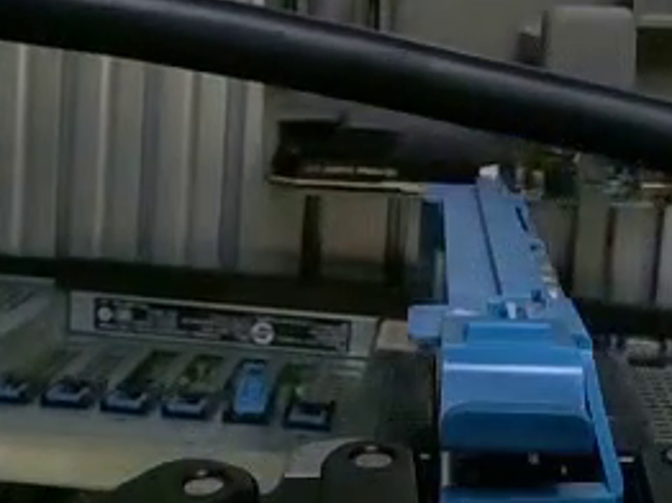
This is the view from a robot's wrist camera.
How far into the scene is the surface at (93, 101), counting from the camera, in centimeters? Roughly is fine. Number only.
48
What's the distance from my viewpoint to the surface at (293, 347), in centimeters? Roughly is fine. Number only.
47
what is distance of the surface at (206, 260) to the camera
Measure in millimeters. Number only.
487
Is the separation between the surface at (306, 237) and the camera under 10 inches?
No.
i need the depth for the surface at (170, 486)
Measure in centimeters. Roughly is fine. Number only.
11
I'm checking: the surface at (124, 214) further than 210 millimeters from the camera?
Yes.
